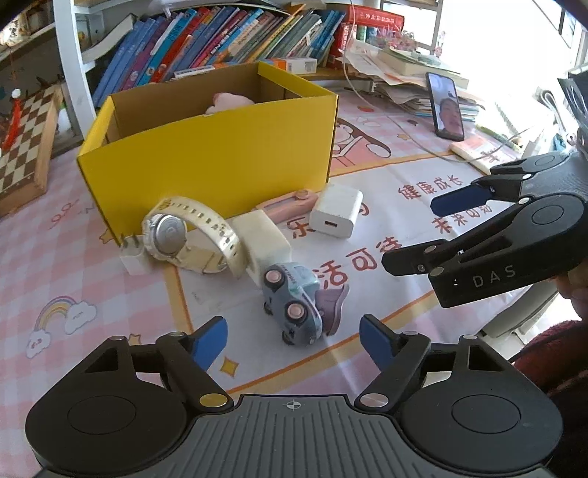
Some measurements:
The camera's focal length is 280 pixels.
Question: If someone pokes the right side of the pink plush from the camera's perspective, does it slide closer or farther with respect to the white charger?
Answer: farther

Question: For an observer way out past the white charger and the phone, facing the camera, which would be the background object, the white charger or the phone?
Answer: the white charger

Question: If a marble started at the phone and rolled straight toward the right edge of the photo, would it cross the photo's centre line?
Answer: no

Question: If the camera fired its flash, would the phone catch less of that light than the white block seen at (264, 235)?
Answer: yes

Question: To push the phone toward the pink plush, which side of the phone does my hand go on, left or right, from the camera's view?
Answer: right

